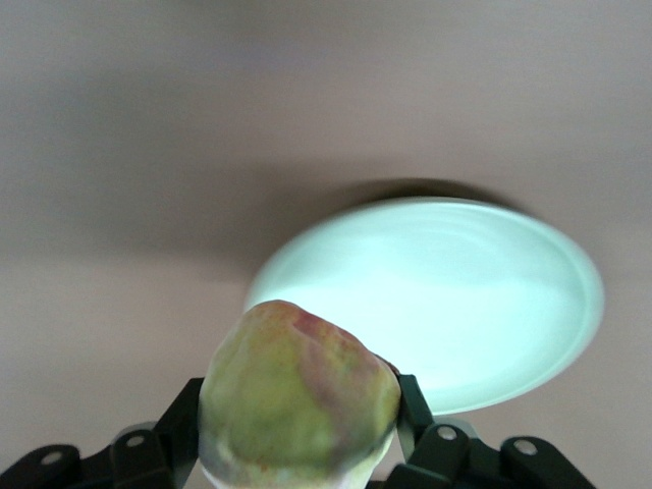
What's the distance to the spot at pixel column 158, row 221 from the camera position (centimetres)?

It's about 24.9 centimetres away.

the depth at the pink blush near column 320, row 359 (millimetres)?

Estimated at 139 millimetres.

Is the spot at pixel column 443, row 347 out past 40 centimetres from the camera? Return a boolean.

False

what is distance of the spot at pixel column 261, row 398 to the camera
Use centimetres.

Close to 12.9 centimetres.

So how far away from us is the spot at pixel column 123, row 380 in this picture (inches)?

Approximately 15.0 inches.

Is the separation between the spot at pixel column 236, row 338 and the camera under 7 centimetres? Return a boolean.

False

